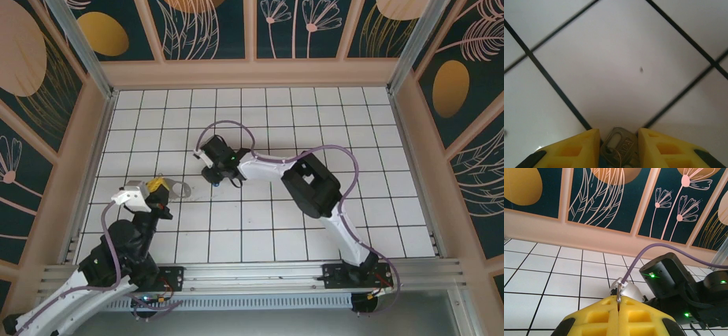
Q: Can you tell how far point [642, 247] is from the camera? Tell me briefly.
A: 0.761 metres.
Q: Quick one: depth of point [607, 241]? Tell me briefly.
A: About 0.712 metres from the camera.
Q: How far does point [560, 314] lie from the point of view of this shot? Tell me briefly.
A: 0.341 metres from the camera.
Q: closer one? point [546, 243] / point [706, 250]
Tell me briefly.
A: Going with point [546, 243].
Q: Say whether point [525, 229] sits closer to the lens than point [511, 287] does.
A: no
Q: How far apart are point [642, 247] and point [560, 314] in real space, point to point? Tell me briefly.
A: approx 0.540 metres
